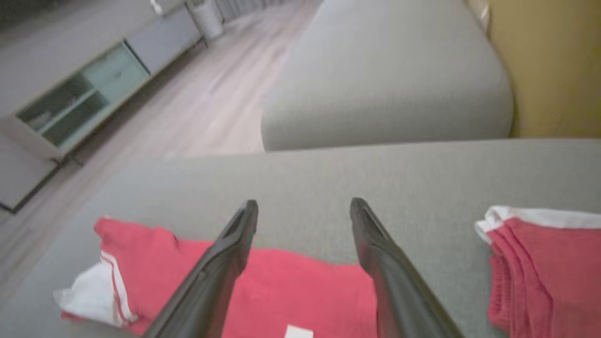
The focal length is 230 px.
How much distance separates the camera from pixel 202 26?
104.76 inches

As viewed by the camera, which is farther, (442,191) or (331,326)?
(442,191)

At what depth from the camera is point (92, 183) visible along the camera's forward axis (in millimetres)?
1445

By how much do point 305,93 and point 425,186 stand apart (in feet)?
1.29

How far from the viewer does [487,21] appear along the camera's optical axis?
56.6 centimetres

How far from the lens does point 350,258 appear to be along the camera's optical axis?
24.3 cm

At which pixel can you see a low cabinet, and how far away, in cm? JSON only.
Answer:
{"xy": [80, 88], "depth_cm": 166.6}

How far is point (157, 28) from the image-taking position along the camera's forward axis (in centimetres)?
212.2

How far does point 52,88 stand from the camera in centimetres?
148.7

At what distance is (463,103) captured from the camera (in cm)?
43.1

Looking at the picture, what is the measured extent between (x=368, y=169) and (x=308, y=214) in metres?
0.11

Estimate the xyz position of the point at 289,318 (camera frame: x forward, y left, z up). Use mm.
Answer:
(213, 10, -121)

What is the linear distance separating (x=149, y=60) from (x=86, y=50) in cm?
49.6

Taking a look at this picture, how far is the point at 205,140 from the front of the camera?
1314 millimetres

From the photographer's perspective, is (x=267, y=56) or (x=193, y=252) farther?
(x=267, y=56)

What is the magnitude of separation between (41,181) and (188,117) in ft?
4.16

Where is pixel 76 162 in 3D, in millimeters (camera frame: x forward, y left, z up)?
(1667, 1681, 189)

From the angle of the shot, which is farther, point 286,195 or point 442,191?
point 286,195
